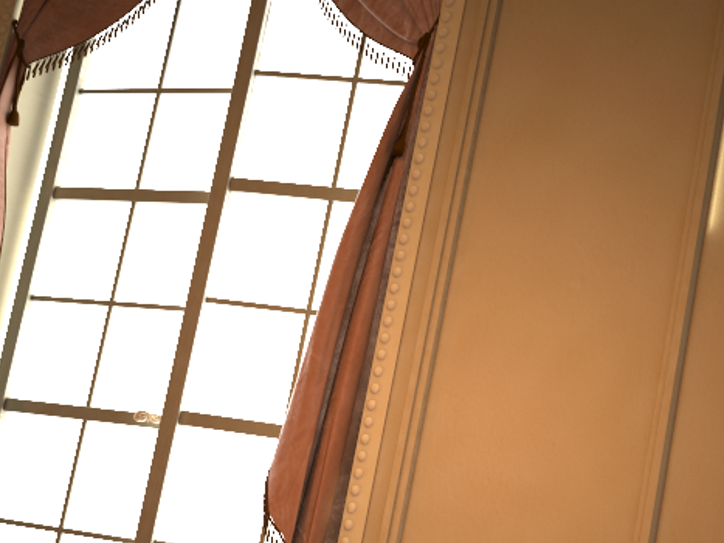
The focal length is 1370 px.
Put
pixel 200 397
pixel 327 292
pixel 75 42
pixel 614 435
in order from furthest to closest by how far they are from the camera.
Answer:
pixel 75 42 > pixel 200 397 > pixel 327 292 > pixel 614 435

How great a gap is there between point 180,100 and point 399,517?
1.57 meters

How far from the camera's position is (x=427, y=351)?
299 centimetres

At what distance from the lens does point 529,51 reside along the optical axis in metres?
3.10

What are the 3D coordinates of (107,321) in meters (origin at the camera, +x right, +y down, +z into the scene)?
(-0.69, 0.14, 3.82)

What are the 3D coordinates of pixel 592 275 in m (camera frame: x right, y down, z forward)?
(0.46, 0.01, 2.76)

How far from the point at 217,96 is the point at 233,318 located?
0.70 meters

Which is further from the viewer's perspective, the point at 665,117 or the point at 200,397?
the point at 200,397

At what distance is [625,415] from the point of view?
2.57 meters

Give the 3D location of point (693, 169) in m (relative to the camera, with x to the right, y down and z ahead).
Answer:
(0.63, -0.19, 2.62)

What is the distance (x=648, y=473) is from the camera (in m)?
2.46

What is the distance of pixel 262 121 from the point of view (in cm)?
368

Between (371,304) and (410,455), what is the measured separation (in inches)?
15.1

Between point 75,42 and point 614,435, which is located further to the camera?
point 75,42

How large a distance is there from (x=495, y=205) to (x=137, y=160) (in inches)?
52.0

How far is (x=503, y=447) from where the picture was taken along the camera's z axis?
2.78 meters

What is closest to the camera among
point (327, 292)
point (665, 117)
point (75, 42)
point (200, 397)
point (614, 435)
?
point (614, 435)

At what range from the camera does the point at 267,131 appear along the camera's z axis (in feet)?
12.0

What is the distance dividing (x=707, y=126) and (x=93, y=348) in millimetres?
1896

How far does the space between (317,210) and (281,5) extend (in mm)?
588

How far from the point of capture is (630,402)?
258 cm

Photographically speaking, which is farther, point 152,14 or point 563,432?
point 152,14

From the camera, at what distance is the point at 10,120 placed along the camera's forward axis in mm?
3856
